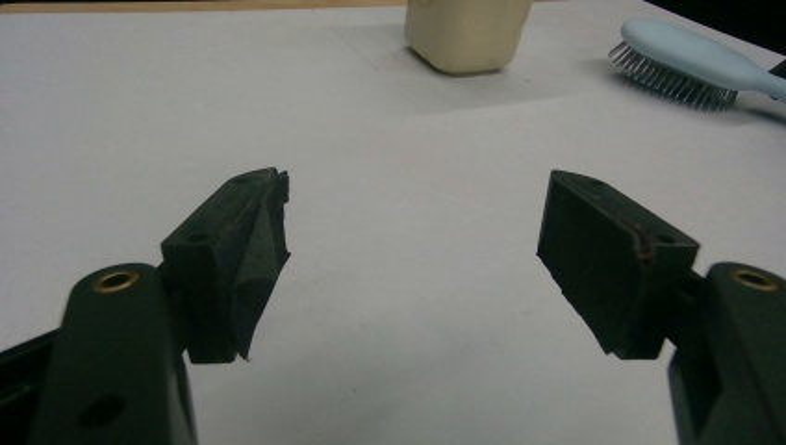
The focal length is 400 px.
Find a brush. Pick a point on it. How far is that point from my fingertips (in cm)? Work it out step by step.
Where the fingertips would meet: at (411, 205), depth ≈ 10.8 cm
Brush: at (671, 60), depth ≈ 33.8 cm
Ahead = object depth − fingertip depth = 33.8 − 10.8 = 23.0 cm
Right of the fingertips ≈ 23.1 cm
Down from the fingertips ≈ -13.3 cm
Straight-line distance = √(ahead² + right² + down²) = √(23.0² + 23.1² + (-13.3)²) = 35.2 cm
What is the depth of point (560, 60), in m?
0.396
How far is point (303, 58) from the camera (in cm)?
32.7
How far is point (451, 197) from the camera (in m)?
0.219
